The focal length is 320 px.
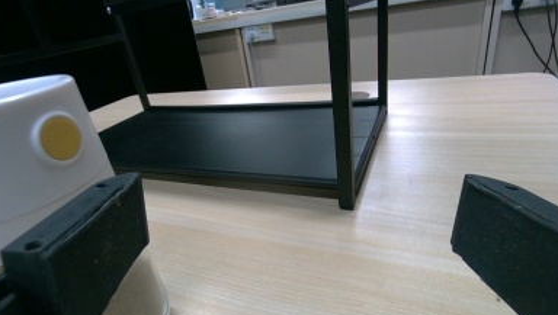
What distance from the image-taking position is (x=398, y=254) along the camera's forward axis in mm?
255

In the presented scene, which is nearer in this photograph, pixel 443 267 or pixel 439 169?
pixel 443 267

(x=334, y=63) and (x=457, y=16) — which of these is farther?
(x=457, y=16)

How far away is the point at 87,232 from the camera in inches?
2.52

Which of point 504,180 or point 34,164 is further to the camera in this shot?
point 504,180

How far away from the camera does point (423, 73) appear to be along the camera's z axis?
169.7 cm

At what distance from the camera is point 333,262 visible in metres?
0.260

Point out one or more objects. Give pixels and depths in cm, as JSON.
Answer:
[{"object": "white cap", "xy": [61, 138], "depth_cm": 13.7}]

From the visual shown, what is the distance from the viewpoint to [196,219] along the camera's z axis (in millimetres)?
337

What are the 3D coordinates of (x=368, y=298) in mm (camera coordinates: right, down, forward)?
(63, 100, 225)

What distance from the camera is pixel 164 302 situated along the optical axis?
0.745 feet

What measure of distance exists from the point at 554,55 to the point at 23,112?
1.950 m

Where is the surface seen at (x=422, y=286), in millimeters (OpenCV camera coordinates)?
(101, 92, 225)

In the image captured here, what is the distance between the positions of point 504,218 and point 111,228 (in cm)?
9.2

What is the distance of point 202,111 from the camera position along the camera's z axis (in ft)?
2.187

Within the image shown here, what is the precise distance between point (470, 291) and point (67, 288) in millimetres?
243

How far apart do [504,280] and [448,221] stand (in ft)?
0.756

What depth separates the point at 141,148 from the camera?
1.696 ft
